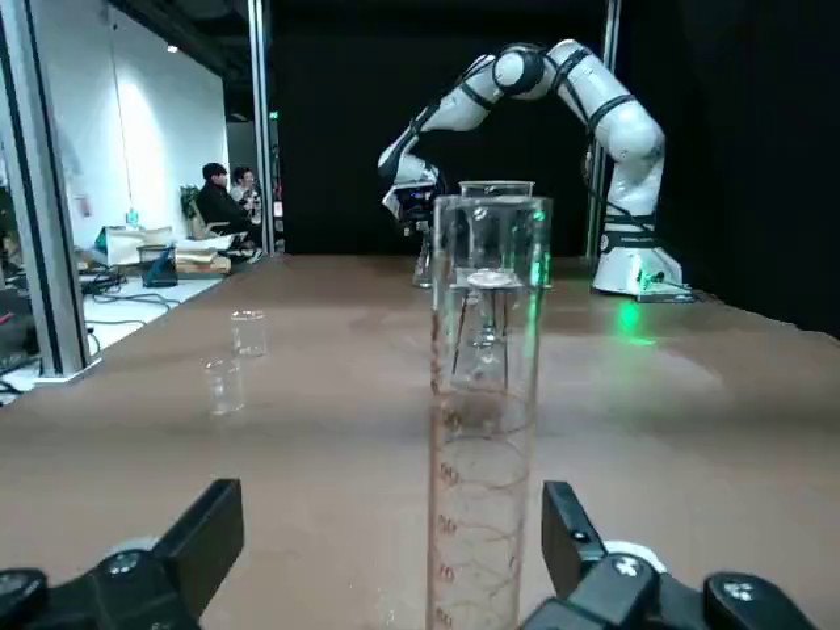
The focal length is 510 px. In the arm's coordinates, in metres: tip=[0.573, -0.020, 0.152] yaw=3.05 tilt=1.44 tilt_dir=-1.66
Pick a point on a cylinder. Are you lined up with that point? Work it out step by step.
Cylinder: pixel (484, 420)
Going straight down, the gripper lands: below the picture
Gap right in the picture ≈ 0.026 m
Gap up in the picture ≈ -0.011 m (measured in the arm's xy plane; from this camera angle, the point appears above the landing spot)
Picture right, in the arm's axes = (cos(yaw), sin(yaw)) = (cos(3.05), sin(3.05)) = (-0.996, 0.091)
Picture up, in the arm's axes = (-sin(yaw), cos(yaw)) = (-0.091, -0.996)
Move = gap right × picture right + gap up × picture up = 0.026 × (-0.996, 0.091) + (-0.011) × (-0.091, -0.996) = (-0.025, 0.013) m
Target = tip + move = (0.573, -0.020) + (-0.025, 0.013) = (0.548, -0.007) m
Distance to move = √((-0.025)² + 0.013²) = 0.028 m
Lined up (within 0.02 m)? 0.028 ≥ 0.02, so no
